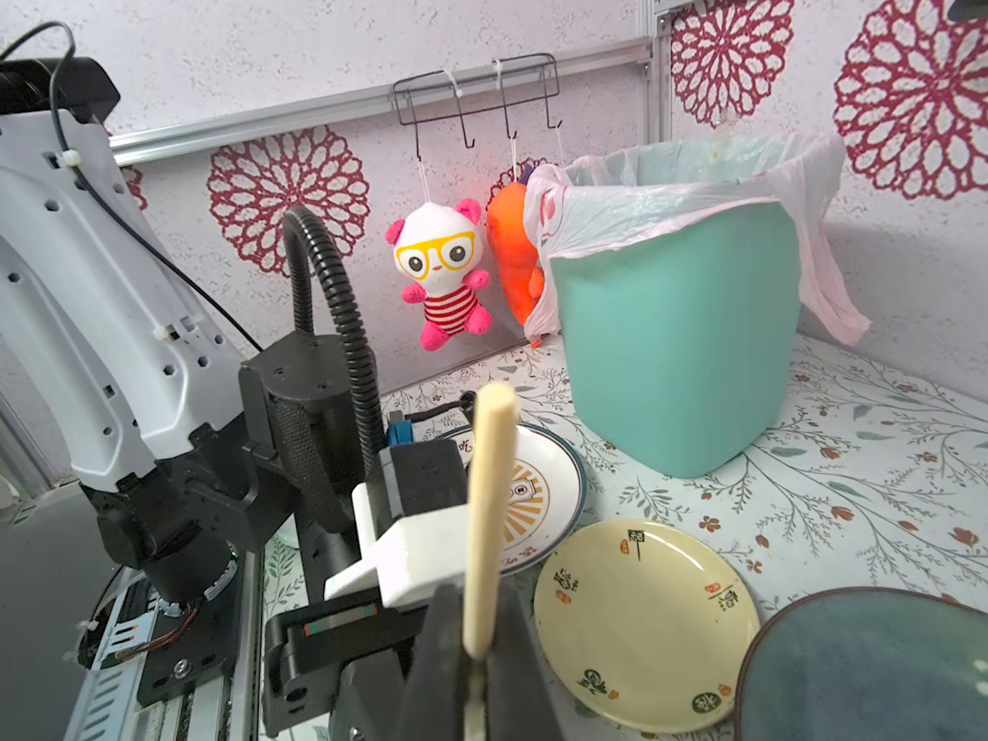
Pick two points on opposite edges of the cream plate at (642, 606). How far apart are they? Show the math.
Real span ~ 14.6 cm
Edge pixels: (610, 718), (674, 528)
Span in pixels = sqrt((674 - 610)**2 + (718 - 528)**2) = 200 px
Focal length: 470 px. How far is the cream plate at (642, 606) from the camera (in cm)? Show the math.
Depth = focal length * real span / span in pixels = 470 * 14.6 / 200 = 34.3 cm
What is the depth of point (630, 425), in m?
0.468
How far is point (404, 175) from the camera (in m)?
0.691
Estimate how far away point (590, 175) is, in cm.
50.4
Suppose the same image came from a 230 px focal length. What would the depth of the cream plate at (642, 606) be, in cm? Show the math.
Depth = focal length * real span / span in pixels = 230 * 14.6 / 200 = 16.8 cm
